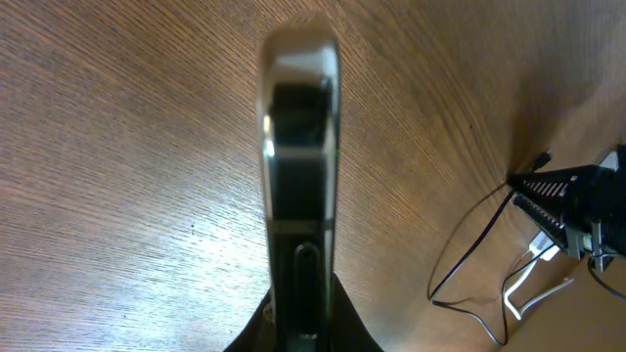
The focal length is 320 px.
> The point at (x=602, y=270) is how far from the camera, in centimeters?
About 32.6 centimetres.
> Is the point at (x=176, y=325) farther from the camera than the point at (x=163, y=262), or is it the other way around?
The point at (x=176, y=325), by depth.
> Who's farther from the camera here, the point at (x=387, y=167) or the point at (x=18, y=220)?
The point at (x=387, y=167) is the farther one.
> Find the distance between the point at (x=176, y=325) and the point at (x=551, y=185). (in centimeters)
38.6 centimetres or so.
> Tell me the distance from the viewpoint to the point at (x=551, y=185). (in centimeters)
The point at (x=551, y=185) sits about 34.0 centimetres away.
> What's the straight distance from the point at (x=163, y=262) over to the point at (x=387, y=167), in centimeters?
I'd say 17.6 centimetres.
> Roughly how far is the point at (x=18, y=220) from the point at (x=602, y=270) in the actual scene, in centimeters?
roughly 47.8 centimetres
> Tell me if the point at (x=597, y=130) is nearer to the camera than 34 centimetres. Yes or no?
no
